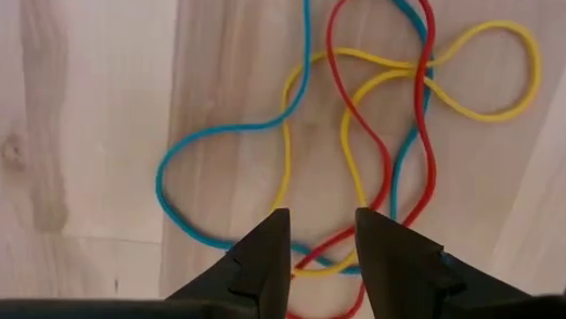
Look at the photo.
Range to the surface at <529, 47>?

12.3 centimetres.

Range to the surface at <283, 86>?

12.2 centimetres.

Range to the surface at <127, 230>?

13.5 centimetres.

Range to the surface at <374, 69>?

12.2 centimetres.

Range to the surface at <55, 98>?

11.8 centimetres.

Range to the surface at <233, 42>?

11.7 centimetres.

What's the camera's distance to the surface at <58, 77>?

11.7 centimetres.

Could you tell me how far apart the surface at <58, 77> and the surface at <529, 47> really are?

16.3 centimetres.

